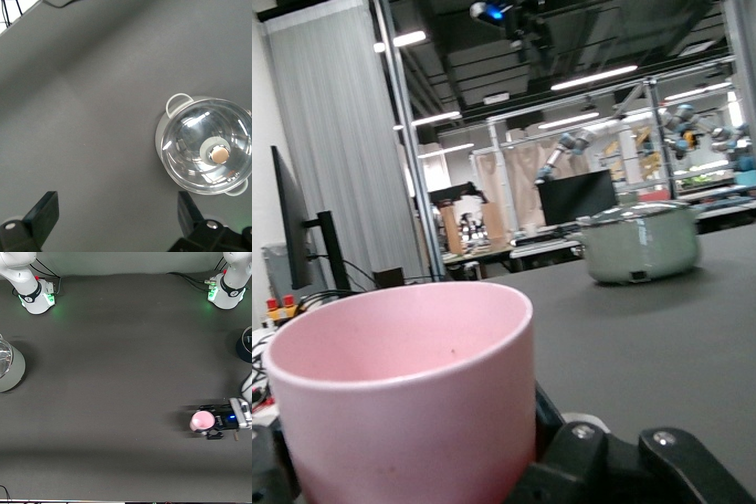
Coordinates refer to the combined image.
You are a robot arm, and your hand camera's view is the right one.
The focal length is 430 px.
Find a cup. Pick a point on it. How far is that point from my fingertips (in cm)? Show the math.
Where the fingertips would meet: at (428, 404), depth ≈ 16.4 cm
Cup: at (402, 394), depth ≈ 8.1 cm
Forward = object depth − fingertip depth = 8.1 − 16.4 = -8.3 cm
Right of the fingertips ≈ 0.0 cm
Down from the fingertips ≈ -3.4 cm
Distance = √(forward² + right² + down²) = √((-8.3)² + 0.0² + (-3.4)²) = 9.0 cm
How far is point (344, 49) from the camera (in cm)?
280.0
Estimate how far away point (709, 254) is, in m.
1.064
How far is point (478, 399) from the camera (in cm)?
8.8
